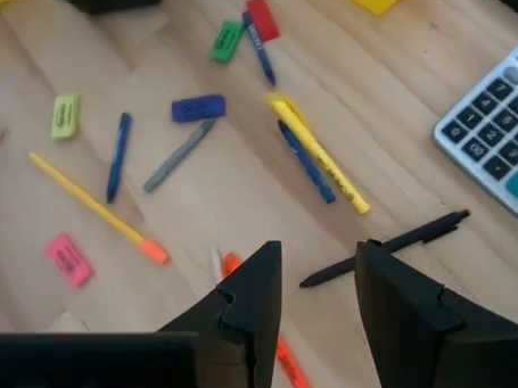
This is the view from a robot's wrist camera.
Input: Would you mind estimating how wide the pink eraser at pixel (x=71, y=262) is?
Output: 2.2 centimeters
